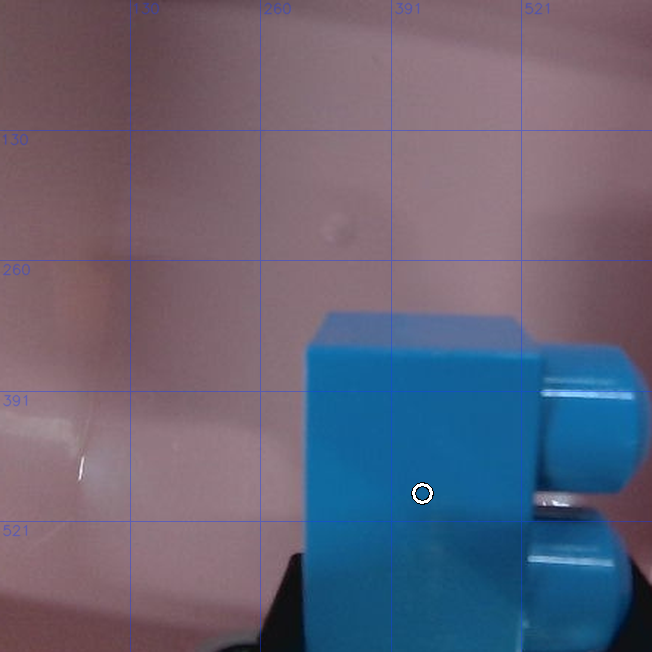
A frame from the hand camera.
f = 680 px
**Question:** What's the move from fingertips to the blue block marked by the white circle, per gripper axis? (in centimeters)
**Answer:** 1 cm left; 4 cm up; 5 cm back

